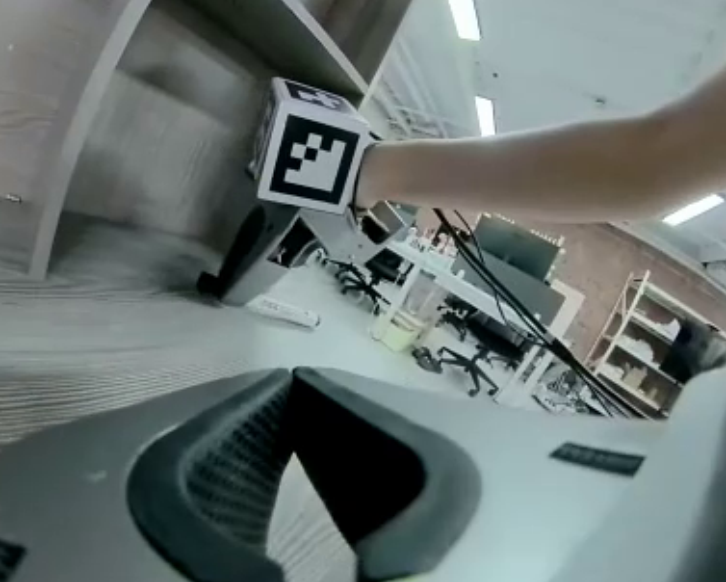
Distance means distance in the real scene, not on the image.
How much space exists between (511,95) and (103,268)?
389.0 centimetres

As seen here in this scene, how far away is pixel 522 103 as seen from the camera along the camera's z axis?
2.816 m

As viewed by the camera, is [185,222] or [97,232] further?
[185,222]

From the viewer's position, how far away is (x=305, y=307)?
37.4 cm

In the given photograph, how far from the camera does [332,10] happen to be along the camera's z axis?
29.1 centimetres

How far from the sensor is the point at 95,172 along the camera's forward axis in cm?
19.6

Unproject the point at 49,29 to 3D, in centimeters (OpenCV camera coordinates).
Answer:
(-25.0, -20.3, 8.3)

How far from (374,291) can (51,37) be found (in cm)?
302.9

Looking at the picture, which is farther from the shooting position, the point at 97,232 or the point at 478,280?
the point at 478,280

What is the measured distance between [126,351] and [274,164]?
5.99 inches

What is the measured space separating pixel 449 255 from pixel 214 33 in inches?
86.45

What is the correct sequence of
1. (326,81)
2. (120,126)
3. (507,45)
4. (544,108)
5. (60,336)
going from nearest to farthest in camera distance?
1. (60,336)
2. (120,126)
3. (326,81)
4. (507,45)
5. (544,108)

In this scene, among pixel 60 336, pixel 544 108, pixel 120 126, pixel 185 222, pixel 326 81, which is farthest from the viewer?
pixel 544 108

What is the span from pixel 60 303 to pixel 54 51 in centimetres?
22.3

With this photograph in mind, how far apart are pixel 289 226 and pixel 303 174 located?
0.041 metres

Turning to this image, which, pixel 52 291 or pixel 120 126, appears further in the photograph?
pixel 120 126

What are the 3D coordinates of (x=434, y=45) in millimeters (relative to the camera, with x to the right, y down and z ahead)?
(916, -2515, 2437)

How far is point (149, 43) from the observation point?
16.1 centimetres

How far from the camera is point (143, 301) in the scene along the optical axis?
0.620 ft

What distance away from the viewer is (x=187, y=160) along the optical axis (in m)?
0.279

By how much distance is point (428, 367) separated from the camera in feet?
8.027

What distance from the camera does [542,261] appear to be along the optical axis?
6.472 feet

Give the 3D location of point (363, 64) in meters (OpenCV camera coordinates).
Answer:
(0.013, -0.266, 0.283)
